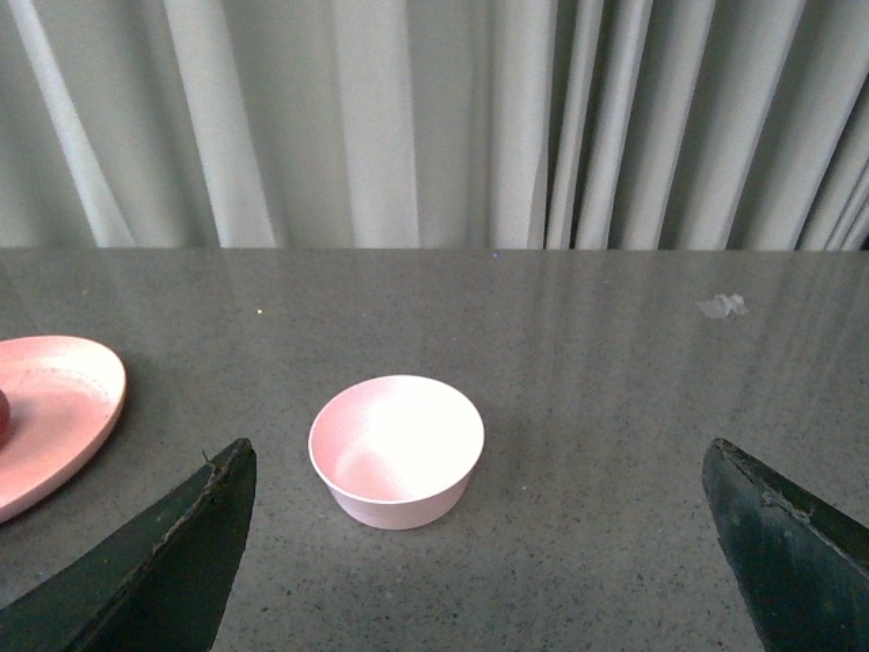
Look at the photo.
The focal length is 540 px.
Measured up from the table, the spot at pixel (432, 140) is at 5.6 in.
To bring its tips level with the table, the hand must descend 9.2 in.
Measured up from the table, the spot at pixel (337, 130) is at 5.9 in.
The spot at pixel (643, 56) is 9.3 in above the table.
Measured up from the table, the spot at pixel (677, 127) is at 6.5 in.
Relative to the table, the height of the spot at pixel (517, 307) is 0.0 in.
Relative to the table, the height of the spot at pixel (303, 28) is 10.2 in.
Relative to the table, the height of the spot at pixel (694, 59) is 9.2 in.
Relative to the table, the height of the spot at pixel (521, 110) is 7.1 in.
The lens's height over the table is 12.1 in.
